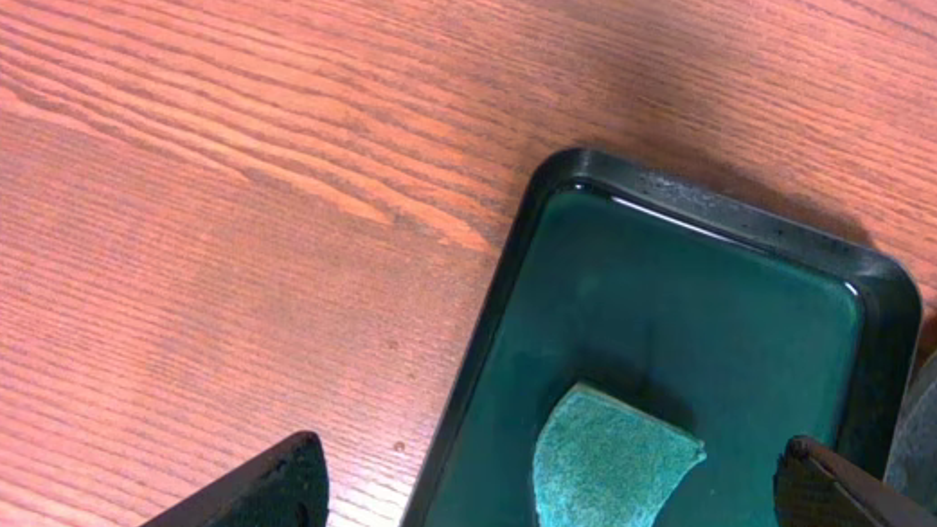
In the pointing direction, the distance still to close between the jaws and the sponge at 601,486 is 110 millimeters.
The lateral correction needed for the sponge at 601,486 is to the right.
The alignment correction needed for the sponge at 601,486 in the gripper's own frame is 21 millimeters to the right and 124 millimeters down.
